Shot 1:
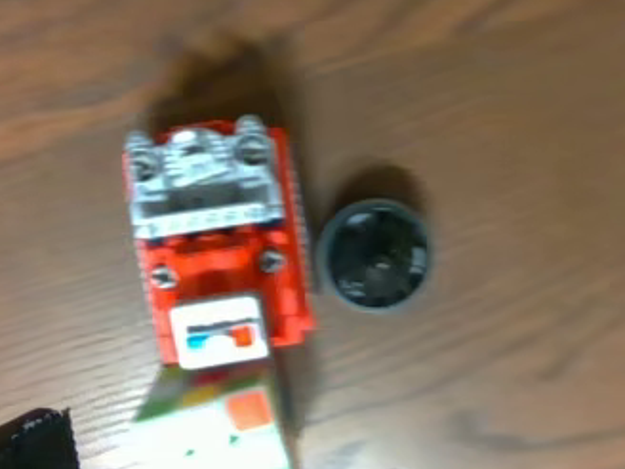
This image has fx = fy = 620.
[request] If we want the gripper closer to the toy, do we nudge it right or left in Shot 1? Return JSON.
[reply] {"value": "left"}
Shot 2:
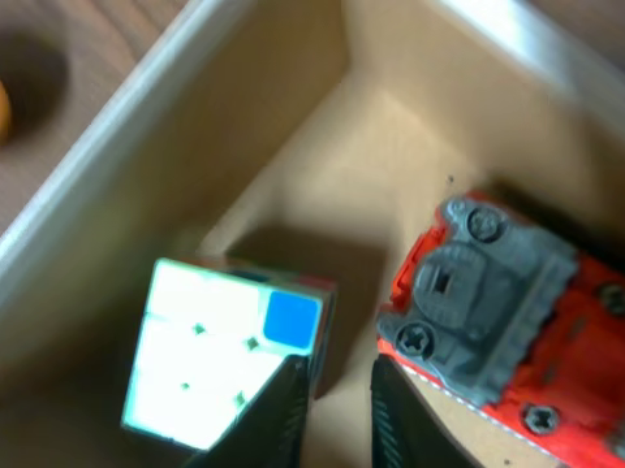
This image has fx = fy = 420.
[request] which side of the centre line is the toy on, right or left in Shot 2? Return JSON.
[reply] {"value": "right"}
